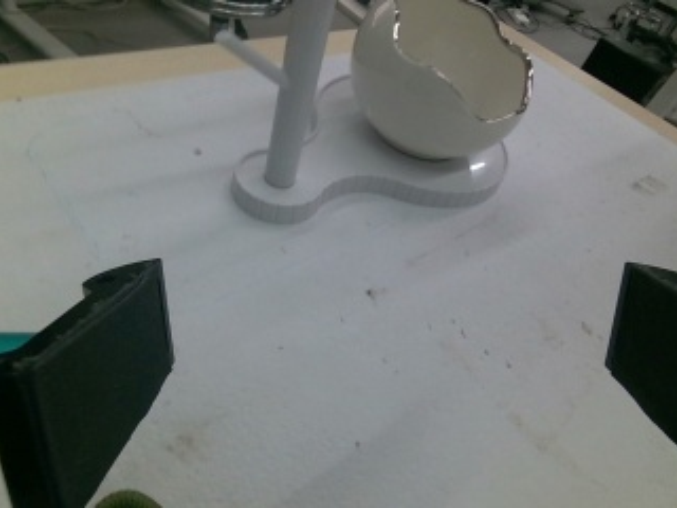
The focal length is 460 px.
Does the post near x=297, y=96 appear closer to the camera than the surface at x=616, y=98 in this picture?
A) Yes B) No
A)
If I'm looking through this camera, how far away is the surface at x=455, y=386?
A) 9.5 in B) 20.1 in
A)
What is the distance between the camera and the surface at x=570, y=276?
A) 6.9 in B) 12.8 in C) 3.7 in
B)
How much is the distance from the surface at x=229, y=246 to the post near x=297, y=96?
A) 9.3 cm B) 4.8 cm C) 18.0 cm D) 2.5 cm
A)
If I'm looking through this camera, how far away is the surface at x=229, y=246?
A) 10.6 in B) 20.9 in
A)
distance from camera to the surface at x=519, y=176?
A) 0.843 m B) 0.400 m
B)
